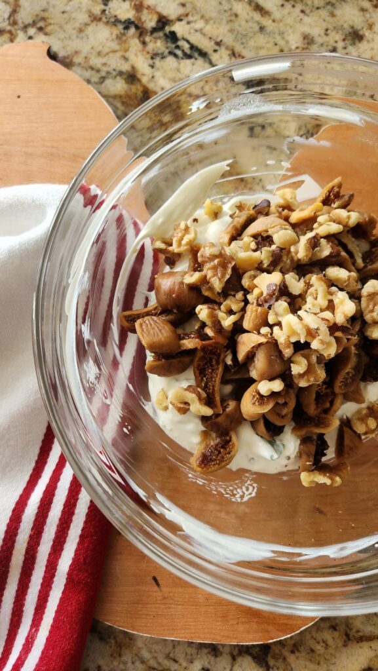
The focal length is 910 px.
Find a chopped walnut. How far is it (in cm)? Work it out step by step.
Pixel: (325, 475)
Opposite edges: (301, 479), (348, 470)
Apparent size = sqrt((348 - 301)^2 + (479 - 470)^2) = 48 px
Physical size: about 2.1 cm
Distance from the camera = focal length * physical size / apparent size = 910 * 2.1 / 48 = 39.8 cm
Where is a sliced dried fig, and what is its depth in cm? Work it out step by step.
Pixel: (209, 371)
Opposite edges: (207, 342), (214, 413)
Apparent size = sqrt((214 - 207)^2 + (413 - 342)^2) = 71 px
Physical size: about 3.0 cm
Distance from the camera = focal length * physical size / apparent size = 910 * 3.0 / 71 = 38.5 cm
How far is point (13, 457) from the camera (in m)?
0.453
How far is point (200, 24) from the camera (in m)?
0.510
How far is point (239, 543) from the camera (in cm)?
41.7
